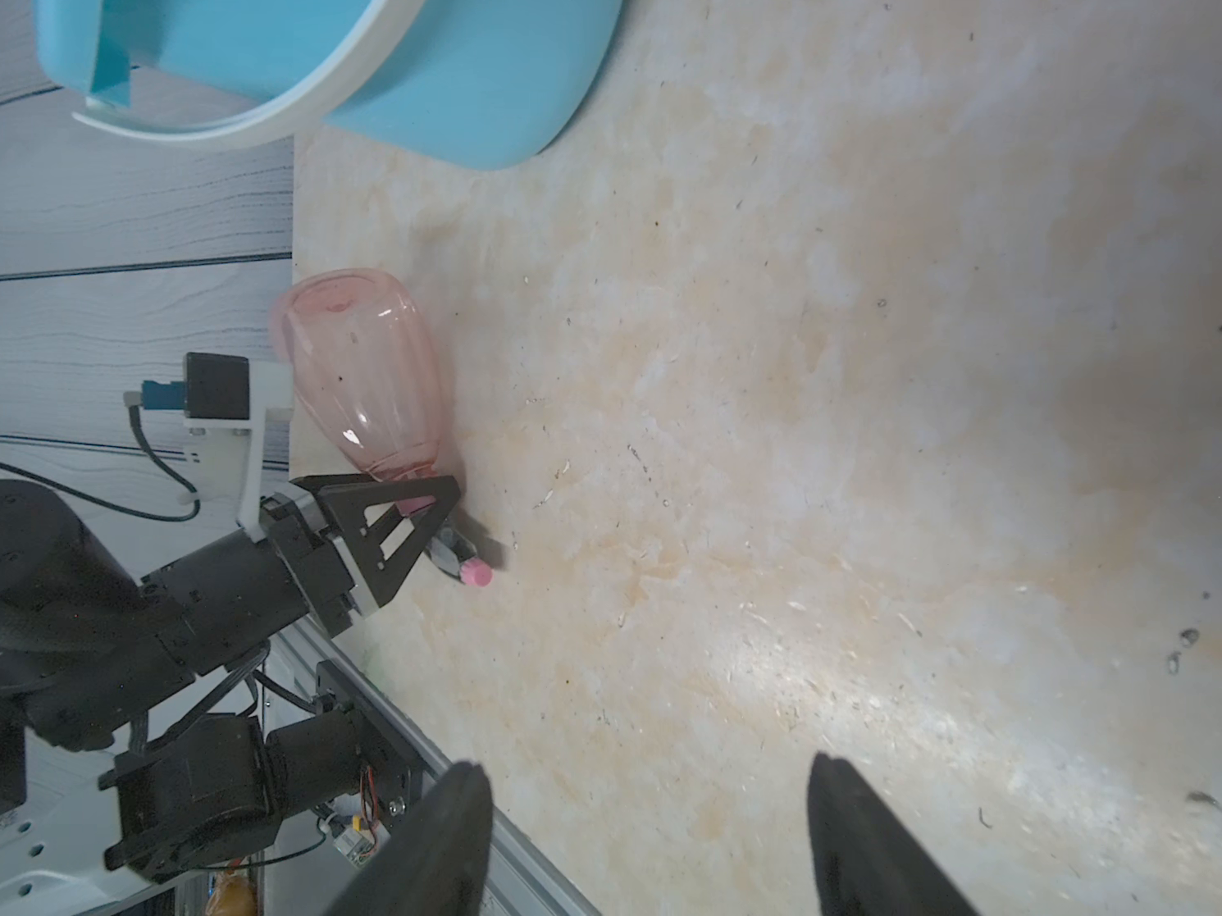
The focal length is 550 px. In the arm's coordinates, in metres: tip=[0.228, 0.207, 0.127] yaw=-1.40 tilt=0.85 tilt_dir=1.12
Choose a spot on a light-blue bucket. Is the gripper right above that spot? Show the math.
Light-blue bucket: at (440, 39)
Spot straight below the gripper: (893, 621)
Error right in the image ~ -0.125 m
Error up in the image ~ 0.186 m
Image right, in the arm's axes = (cos(yaw), sin(yaw)) = (cos(-1.40), sin(-1.40)) = (0.170, -0.985)
Image up, in the arm's axes = (-sin(yaw), cos(yaw)) = (0.985, 0.170)
Move = error right * image right + error up * image up = -0.125 * (0.170, -0.985) + 0.186 * (0.985, 0.170) = (0.162, 0.155) m
New position = tip + move = (0.228, 0.207) + (0.162, 0.155) = (0.390, 0.362) m
Distance to move = sqrt(0.162**2 + 0.155**2) = 0.224 m
Lined up (within 0.02 m)? 0.224 >= 0.02, so no
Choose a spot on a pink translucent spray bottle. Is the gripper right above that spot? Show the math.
Pink translucent spray bottle: at (374, 418)
Spot straight below the gripper: (893, 621)
Error right in the image ~ -0.266 m
Error up in the image ~ 0.067 m
Image right, in the arm's axes = (cos(yaw), sin(yaw)) = (cos(-1.40), sin(-1.40)) = (0.170, -0.985)
Image up, in the arm's axes = (-sin(yaw), cos(yaw)) = (0.985, 0.170)
Move = error right * image right + error up * image up = -0.266 * (0.170, -0.985) + 0.067 * (0.985, 0.170) = (0.021, 0.273) m
New position = tip + move = (0.228, 0.207) + (0.021, 0.273) = (0.249, 0.480) m
Distance to move = sqrt(0.021**2 + 0.273**2) = 0.274 m
Lined up (within 0.02 m)? 0.274 >= 0.02, so no
